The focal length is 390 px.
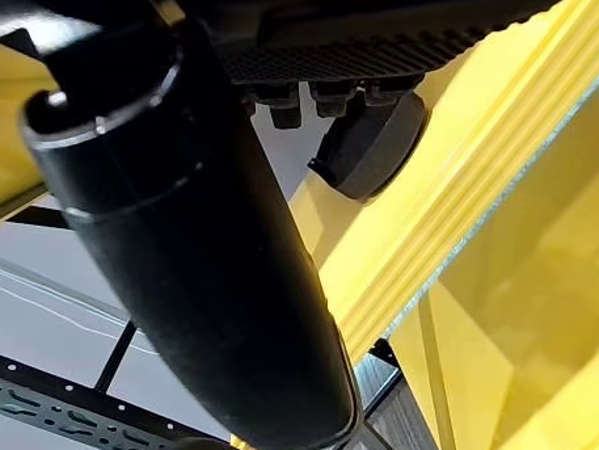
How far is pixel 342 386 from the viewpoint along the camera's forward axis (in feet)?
0.343

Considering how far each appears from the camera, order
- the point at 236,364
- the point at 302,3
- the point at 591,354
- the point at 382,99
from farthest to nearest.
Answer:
1. the point at 591,354
2. the point at 382,99
3. the point at 236,364
4. the point at 302,3

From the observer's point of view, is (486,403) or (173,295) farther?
(486,403)

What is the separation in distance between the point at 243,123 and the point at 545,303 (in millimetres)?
705

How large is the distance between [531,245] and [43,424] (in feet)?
2.493

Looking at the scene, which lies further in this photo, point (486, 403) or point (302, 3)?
point (486, 403)

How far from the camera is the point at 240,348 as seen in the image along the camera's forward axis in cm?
8.0

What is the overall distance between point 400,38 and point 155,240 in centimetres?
5.2

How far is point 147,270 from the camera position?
0.067 m

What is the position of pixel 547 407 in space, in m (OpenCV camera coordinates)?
(0.343, 0.252, 0.552)

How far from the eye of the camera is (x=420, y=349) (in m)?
0.835

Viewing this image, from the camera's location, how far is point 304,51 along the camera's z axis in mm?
72

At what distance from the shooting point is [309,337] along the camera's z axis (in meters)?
0.088

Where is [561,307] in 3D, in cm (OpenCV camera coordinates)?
(39.8, 12.4, 60.6)

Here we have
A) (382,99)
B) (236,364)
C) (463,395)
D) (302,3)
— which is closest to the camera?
(302,3)

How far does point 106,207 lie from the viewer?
0.197ft

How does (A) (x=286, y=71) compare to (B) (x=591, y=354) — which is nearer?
(A) (x=286, y=71)

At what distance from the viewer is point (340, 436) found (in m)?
0.115

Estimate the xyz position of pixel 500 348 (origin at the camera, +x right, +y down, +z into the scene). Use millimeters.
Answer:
(335, 205, 666)

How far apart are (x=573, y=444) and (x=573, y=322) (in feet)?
0.541

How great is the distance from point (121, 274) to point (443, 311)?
0.843 metres

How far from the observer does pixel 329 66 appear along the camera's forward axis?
3.11 inches

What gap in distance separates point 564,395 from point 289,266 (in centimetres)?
62.5
